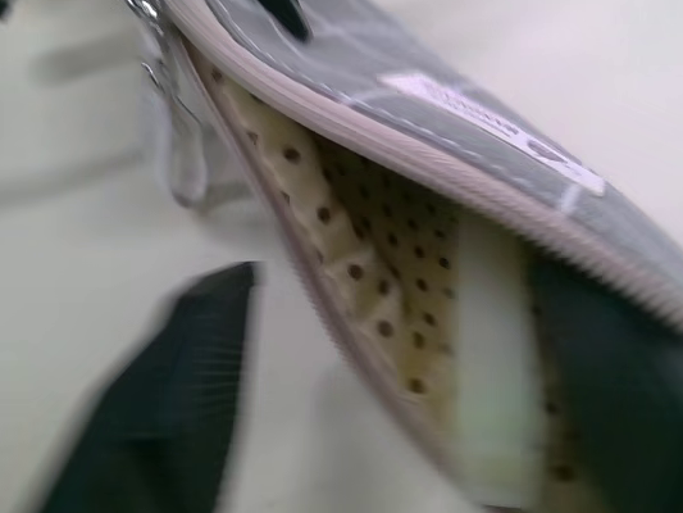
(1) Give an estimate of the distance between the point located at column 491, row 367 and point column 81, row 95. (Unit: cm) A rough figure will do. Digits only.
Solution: 15
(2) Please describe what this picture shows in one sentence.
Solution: A grey zippered pouch with a cream, dark-spotted lining lies open on a pale surface, with a pale object at its opening and dark gripper fingers in the foreground.
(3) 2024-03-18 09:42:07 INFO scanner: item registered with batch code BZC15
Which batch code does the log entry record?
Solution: BZC15
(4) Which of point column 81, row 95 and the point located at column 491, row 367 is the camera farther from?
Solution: point column 81, row 95
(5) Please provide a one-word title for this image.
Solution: Pouch
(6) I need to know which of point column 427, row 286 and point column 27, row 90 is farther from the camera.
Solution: point column 27, row 90
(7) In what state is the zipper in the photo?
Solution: Unzipped and open
